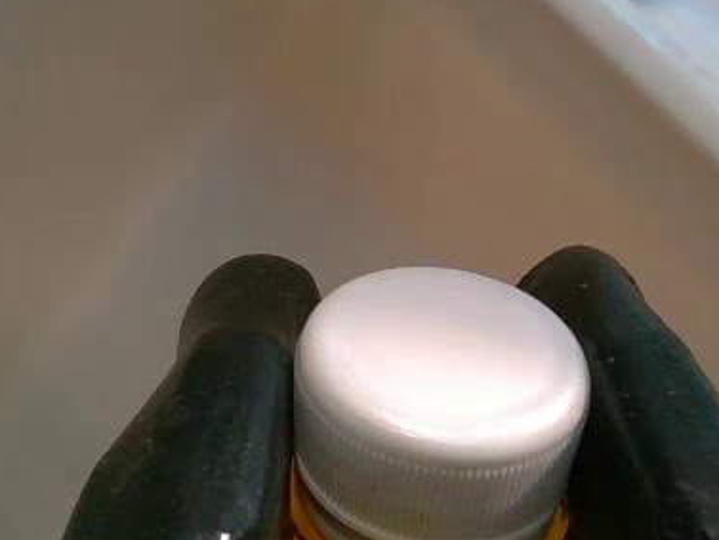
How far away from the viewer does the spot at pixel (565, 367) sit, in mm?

Roughly 70 mm from the viewpoint.

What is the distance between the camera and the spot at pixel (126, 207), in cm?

Maybe 21.9 cm.

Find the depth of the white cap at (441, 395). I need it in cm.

Depth: 6.6 cm.

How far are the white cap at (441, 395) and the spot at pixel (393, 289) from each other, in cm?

About 1.6 cm apart.

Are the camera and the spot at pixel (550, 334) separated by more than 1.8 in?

Yes

